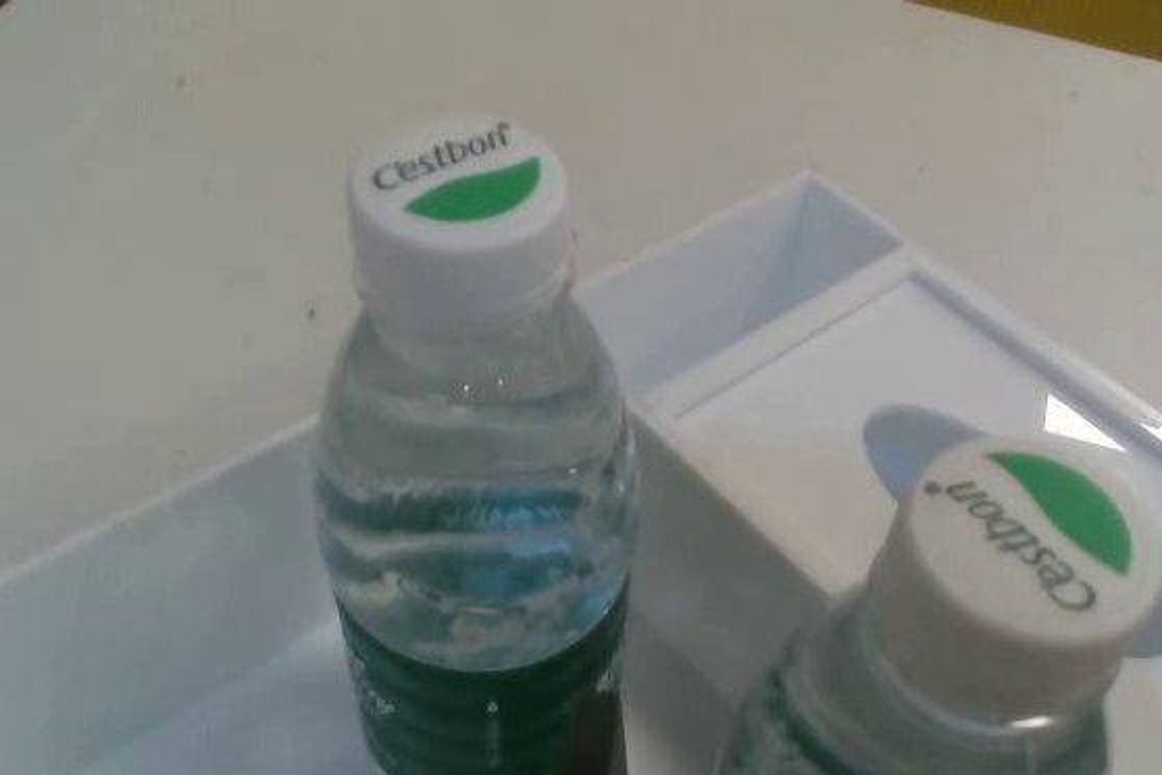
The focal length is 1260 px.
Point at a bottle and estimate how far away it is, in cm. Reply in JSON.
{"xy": [480, 480], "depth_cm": 20.7}
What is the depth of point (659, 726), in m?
0.337
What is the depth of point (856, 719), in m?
0.173
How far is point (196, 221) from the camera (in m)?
0.452
